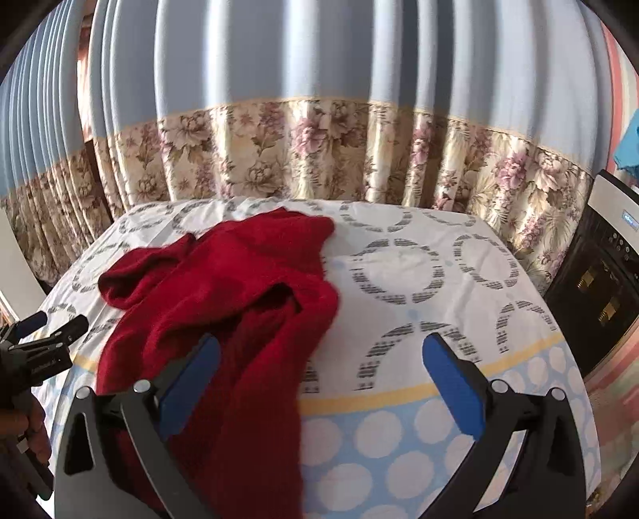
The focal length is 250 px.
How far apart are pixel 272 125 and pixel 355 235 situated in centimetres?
45.2

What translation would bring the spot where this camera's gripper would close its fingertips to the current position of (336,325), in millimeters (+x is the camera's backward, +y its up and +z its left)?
(-168, -41, -19)

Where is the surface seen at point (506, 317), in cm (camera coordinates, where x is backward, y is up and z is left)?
(-29.6, -8.6, -29.1)

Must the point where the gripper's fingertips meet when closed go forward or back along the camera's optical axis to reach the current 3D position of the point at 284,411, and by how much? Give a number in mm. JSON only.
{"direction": "forward", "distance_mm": 46}

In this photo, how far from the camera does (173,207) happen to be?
570 millimetres

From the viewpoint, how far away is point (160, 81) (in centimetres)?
48.2

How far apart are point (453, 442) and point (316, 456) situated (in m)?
0.138

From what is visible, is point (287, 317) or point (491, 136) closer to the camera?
point (287, 317)

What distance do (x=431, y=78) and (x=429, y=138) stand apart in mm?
171

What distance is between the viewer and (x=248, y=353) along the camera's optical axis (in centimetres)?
23.8

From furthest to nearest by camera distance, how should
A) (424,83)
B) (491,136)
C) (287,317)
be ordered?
(491,136) > (424,83) > (287,317)

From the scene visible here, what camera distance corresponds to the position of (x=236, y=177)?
2.199 ft

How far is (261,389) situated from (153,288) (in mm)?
223

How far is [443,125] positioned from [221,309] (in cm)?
69.7

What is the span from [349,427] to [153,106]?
0.975 m

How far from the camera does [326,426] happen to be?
19.8cm

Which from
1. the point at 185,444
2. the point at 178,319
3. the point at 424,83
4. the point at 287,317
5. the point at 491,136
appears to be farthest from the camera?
the point at 491,136

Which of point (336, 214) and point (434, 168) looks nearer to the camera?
point (336, 214)

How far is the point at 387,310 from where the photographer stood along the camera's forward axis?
31.7cm

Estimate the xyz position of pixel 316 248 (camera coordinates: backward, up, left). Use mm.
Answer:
(-376, 22, 6)

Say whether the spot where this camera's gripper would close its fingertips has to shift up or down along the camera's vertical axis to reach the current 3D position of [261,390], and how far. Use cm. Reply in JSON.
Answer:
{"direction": "down", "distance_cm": 6.9}

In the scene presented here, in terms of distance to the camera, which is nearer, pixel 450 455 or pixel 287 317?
pixel 450 455

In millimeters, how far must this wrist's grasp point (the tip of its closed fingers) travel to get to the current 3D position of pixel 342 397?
140

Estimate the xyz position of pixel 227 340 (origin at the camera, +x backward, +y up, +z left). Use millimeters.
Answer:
(-245, -85, 100)

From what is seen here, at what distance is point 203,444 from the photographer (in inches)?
6.11

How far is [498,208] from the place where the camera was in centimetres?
52.8

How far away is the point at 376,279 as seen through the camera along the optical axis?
1.203 ft
